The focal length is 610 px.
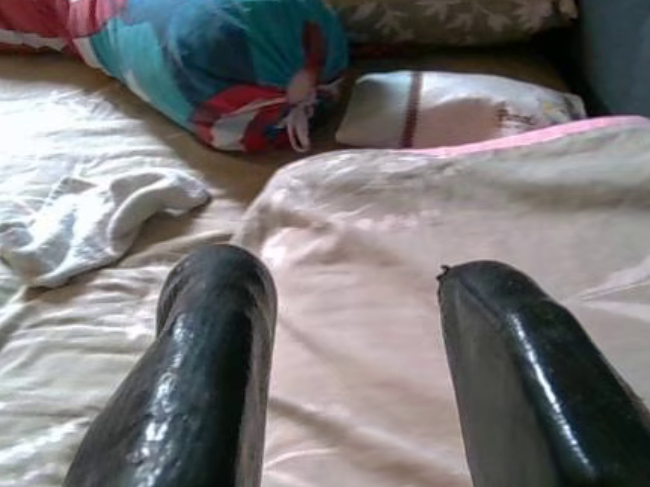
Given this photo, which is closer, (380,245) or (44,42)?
(380,245)

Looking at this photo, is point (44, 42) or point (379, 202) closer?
point (379, 202)

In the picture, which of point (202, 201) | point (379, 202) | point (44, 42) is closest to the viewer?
point (379, 202)

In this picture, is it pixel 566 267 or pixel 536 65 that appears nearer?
pixel 566 267

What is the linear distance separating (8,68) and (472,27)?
2.041ft

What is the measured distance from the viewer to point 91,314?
1.571ft

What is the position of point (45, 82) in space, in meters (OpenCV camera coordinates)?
(-0.364, -0.210, 0.801)

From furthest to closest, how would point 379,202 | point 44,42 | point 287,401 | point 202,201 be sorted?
point 44,42, point 202,201, point 379,202, point 287,401

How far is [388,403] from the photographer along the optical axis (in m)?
0.27

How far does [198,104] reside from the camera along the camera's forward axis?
56.8 centimetres

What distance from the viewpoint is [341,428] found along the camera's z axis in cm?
26.3

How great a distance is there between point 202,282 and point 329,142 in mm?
522

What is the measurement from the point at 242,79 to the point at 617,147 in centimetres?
31.9

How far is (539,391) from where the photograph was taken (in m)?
0.06

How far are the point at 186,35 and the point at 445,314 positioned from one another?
50.3 centimetres

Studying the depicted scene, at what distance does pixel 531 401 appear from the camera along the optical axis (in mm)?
64

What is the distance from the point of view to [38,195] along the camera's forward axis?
603 millimetres

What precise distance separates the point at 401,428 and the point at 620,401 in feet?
0.68

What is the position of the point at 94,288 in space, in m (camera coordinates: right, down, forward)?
(-0.190, 0.038, 0.500)

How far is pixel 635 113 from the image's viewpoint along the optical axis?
1.801 feet

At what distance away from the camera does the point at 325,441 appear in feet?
0.85

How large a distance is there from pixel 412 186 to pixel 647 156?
0.15m

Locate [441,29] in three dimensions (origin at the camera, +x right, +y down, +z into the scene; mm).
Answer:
(136, -250, 703)
